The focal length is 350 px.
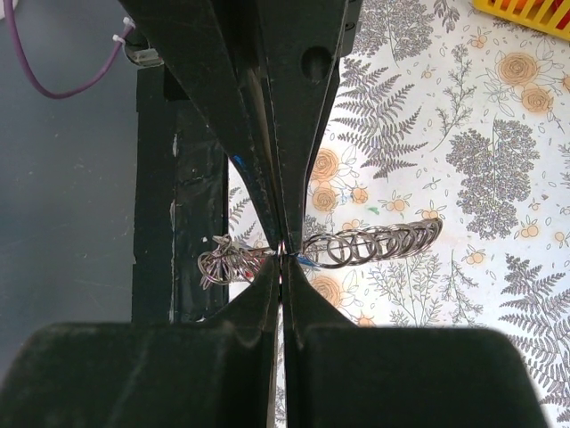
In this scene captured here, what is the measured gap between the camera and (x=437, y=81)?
396 millimetres

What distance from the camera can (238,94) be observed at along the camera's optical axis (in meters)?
0.096

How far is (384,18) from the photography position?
1.385 ft

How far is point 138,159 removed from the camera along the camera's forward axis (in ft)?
1.507

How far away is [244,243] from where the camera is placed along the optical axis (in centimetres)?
40.8

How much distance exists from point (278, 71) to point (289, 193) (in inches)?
1.70

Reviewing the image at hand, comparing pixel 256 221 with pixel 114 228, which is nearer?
pixel 256 221

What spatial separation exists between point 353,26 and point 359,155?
0.282 metres

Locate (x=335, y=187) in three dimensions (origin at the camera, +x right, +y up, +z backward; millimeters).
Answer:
(57, 34, -400)

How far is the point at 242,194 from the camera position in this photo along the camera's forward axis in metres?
0.421

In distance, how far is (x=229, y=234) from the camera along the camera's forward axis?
16.40 inches

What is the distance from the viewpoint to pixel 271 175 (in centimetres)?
12.0

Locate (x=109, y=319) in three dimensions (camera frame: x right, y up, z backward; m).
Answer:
(-0.218, -0.126, -0.431)

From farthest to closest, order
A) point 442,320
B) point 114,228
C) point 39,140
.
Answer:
point 39,140 > point 114,228 > point 442,320

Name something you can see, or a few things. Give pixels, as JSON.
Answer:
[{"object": "keyring", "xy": [374, 242]}]

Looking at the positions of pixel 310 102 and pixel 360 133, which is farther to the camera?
pixel 360 133

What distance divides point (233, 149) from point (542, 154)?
383 mm

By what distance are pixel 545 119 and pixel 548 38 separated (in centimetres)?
9.3
